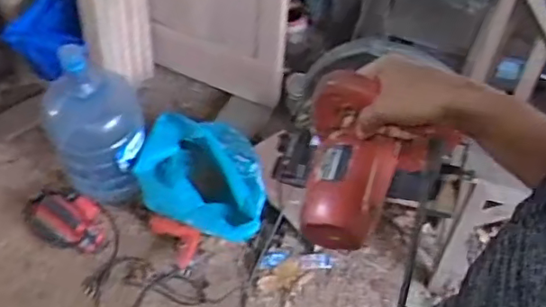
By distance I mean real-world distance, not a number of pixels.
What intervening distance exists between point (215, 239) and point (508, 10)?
1.024m

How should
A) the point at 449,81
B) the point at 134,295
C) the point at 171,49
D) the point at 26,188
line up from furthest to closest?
the point at 171,49 → the point at 26,188 → the point at 134,295 → the point at 449,81

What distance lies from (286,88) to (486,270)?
1713 millimetres

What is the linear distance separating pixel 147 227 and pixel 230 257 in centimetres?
28.1

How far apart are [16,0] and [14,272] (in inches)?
39.14

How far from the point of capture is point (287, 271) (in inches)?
66.50

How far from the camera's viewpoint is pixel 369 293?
1661 millimetres

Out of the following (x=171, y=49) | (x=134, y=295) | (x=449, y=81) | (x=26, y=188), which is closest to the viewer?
(x=449, y=81)

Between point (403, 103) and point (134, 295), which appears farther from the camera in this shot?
point (134, 295)

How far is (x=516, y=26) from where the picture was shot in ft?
4.779

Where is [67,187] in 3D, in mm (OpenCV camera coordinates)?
(-672, 112, 1881)

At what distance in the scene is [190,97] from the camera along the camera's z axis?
6.962 ft

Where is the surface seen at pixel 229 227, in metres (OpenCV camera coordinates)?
(-0.127, 0.215, 1.676)

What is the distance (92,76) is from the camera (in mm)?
1633

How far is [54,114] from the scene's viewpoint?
1.606 metres

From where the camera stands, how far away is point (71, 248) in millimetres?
1766

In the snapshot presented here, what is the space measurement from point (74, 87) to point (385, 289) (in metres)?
1.055

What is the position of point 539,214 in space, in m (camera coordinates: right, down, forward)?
(0.136, 0.031, 0.292)

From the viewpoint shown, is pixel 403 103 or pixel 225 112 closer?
pixel 403 103

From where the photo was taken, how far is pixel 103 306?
163.6 centimetres

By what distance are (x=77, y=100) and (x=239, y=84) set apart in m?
0.579

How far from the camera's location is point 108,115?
1.670 meters
